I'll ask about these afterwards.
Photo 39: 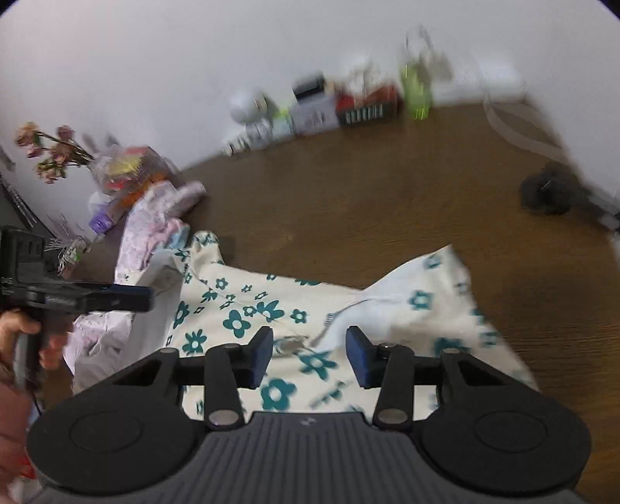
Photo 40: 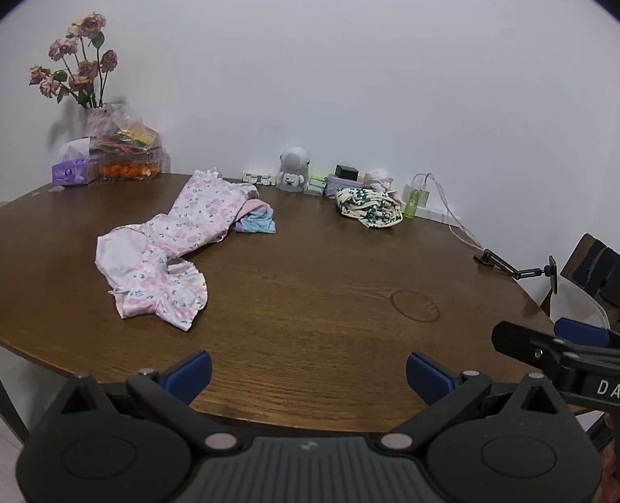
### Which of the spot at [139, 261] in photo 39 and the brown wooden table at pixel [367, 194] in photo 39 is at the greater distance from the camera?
The spot at [139, 261] in photo 39 is more distant.

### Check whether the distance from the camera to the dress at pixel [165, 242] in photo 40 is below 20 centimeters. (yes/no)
No.

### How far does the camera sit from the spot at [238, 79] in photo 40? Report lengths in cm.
Close to 79.5 centimeters.

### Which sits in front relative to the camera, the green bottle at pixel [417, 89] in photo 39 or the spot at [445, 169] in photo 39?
It's the spot at [445, 169] in photo 39.

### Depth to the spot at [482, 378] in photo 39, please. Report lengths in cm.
I'd estimate 7.1 centimeters.

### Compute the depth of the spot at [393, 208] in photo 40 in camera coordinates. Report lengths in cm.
It's 72.0 centimeters away.

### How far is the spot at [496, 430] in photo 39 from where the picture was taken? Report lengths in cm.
4.5 centimeters from the camera.

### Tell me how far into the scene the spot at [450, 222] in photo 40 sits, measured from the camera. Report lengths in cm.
The camera is 89.8 centimeters from the spot at [450, 222] in photo 40.

